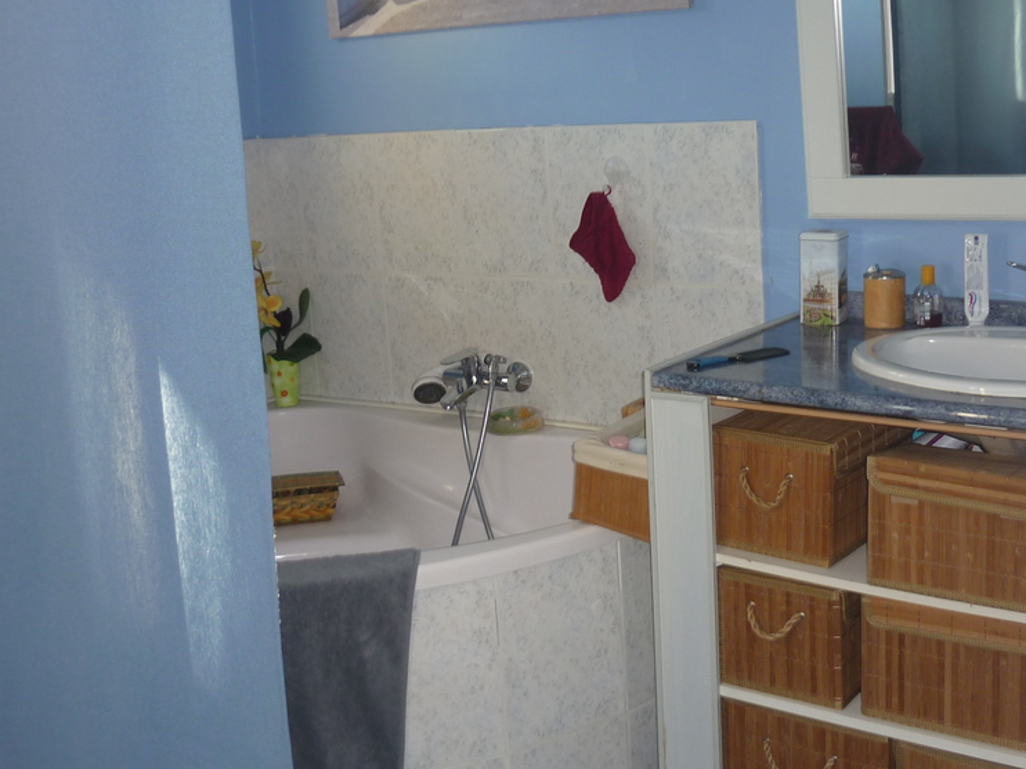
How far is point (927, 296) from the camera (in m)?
2.431
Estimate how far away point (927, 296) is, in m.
2.431
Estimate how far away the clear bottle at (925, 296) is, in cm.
245.1
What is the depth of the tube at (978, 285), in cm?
232.1
